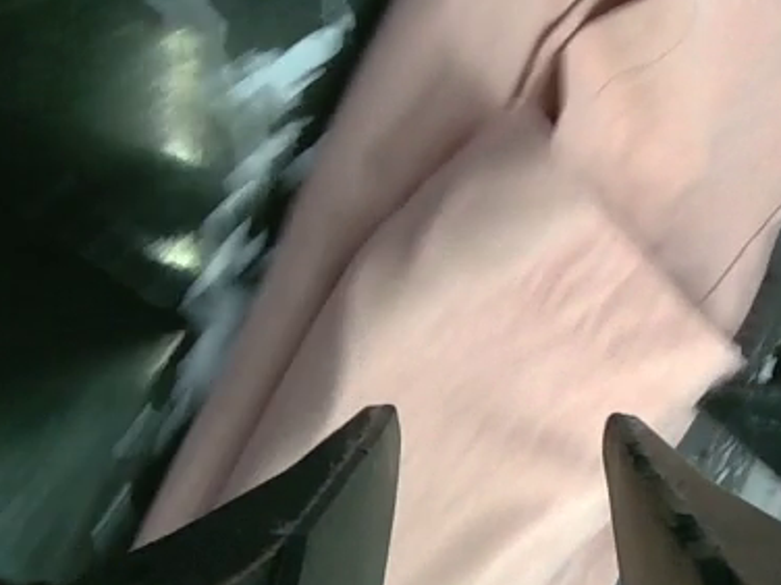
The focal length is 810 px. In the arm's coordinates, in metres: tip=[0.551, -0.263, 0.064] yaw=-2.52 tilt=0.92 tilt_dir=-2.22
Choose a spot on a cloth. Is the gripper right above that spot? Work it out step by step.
Cloth: at (649, 23)
Where the gripper would land: (380, 356)
Gap right in the image ≈ 0.077 m
Gap up in the image ≈ 0.052 m
Image right, in the arm's axes = (cos(yaw), sin(yaw)) = (cos(-2.52), sin(-2.52)) = (-0.813, -0.582)
Image up, in the arm's axes = (-sin(yaw), cos(yaw)) = (0.582, -0.813)
Move = gap right × image right + gap up × image up = 0.077 × (-0.813, -0.582) + 0.052 × (0.582, -0.813) = (-0.032, -0.087) m
Target = tip + move = (0.551, -0.263) + (-0.032, -0.087) = (0.519, -0.350) m
Length of the move = √((-0.032)² + (-0.087)²) = 0.093 m
Lined up (within 0.02 m)? 0.093 ≥ 0.02, so no
